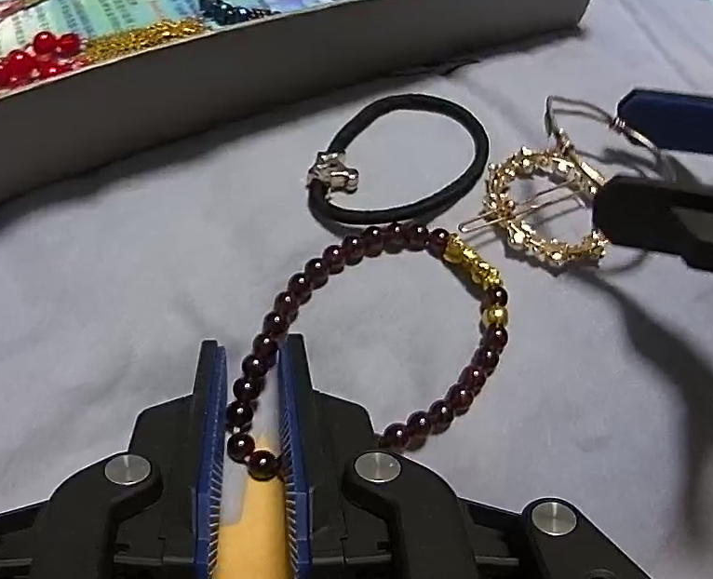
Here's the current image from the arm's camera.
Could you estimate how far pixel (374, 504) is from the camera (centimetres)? approx. 8 centimetres
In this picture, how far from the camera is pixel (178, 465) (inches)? approx. 3 inches
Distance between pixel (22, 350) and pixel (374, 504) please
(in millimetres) approx. 85 millimetres
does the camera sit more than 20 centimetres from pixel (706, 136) no
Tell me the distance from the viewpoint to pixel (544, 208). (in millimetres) approx. 155 millimetres
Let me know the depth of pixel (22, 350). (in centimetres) approx. 11 centimetres
